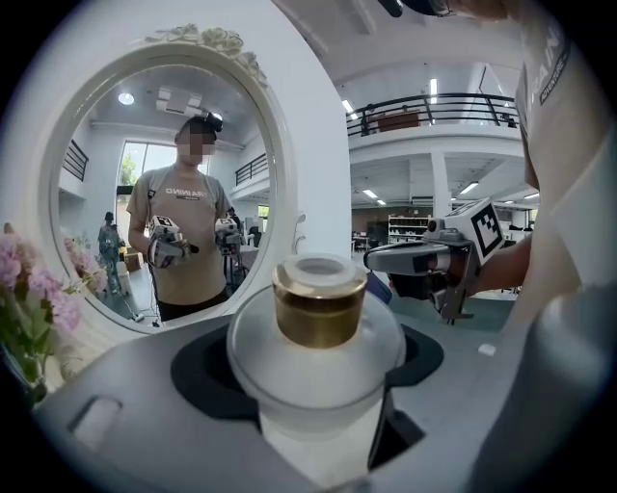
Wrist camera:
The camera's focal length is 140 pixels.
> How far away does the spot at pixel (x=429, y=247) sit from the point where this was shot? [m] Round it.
0.15 metres
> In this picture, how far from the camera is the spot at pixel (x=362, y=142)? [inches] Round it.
92 inches
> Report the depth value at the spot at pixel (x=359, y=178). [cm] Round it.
369 centimetres
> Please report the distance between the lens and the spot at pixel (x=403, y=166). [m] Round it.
2.58 metres
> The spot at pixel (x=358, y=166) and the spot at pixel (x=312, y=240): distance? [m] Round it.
3.01 metres
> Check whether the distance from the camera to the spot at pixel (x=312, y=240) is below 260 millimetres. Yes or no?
no
